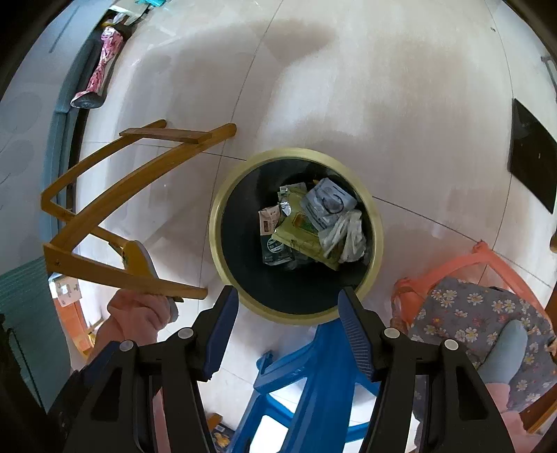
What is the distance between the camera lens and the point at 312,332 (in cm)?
64.6

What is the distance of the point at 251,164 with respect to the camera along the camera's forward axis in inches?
12.10

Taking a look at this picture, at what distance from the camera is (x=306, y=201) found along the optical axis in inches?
16.10

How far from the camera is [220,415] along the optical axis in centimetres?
101.7

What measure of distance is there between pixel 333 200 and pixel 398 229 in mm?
240

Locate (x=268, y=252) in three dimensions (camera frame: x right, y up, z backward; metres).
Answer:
(-0.039, -0.027, -0.434)

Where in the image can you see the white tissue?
(348, 235)

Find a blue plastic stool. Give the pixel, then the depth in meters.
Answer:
(313, 376), 0.405 meters

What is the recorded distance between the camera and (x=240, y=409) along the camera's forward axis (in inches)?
35.37

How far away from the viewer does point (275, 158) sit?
298mm

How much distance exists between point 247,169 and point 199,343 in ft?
0.924

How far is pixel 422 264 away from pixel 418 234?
0.084 meters

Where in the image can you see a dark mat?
(531, 163)

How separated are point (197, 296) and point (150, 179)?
46.3cm

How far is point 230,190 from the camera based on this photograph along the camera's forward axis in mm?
329

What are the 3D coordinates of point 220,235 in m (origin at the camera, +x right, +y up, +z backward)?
(-0.116, 0.006, -0.357)

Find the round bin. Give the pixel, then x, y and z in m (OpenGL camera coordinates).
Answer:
(377, 223), at (0.119, 0.021, -0.263)

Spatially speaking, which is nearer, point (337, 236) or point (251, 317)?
point (337, 236)

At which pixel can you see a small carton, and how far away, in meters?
[269,219], 0.447 meters

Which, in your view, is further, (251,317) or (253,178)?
(251,317)

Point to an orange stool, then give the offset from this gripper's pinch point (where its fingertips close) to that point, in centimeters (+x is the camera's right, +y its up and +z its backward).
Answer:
[450, 266], offset (43.6, -3.7, -31.3)

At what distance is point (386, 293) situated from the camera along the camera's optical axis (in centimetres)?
54.7

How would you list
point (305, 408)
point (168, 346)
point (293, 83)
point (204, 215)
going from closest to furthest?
point (168, 346)
point (305, 408)
point (293, 83)
point (204, 215)
